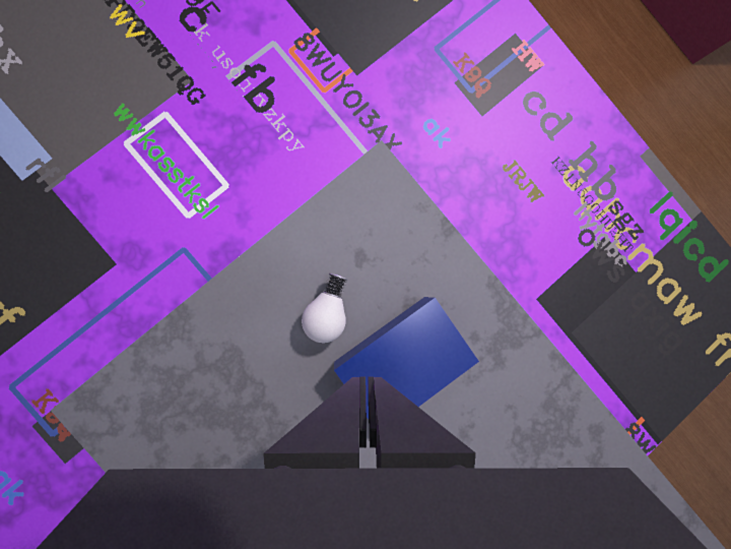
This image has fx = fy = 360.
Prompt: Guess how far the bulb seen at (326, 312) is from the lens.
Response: Approximately 19.4 cm.

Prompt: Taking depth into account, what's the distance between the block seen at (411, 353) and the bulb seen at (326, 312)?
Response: 5.1 cm

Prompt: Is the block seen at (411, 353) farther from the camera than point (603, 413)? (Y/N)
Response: N.

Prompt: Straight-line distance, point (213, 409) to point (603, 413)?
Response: About 24.0 cm.

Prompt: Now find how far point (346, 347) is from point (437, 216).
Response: Approximately 9.8 cm.

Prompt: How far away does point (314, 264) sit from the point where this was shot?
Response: 21.8 cm or so.

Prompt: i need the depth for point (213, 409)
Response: 20.9 cm from the camera.

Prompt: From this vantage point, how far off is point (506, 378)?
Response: Estimated at 22.4 cm.

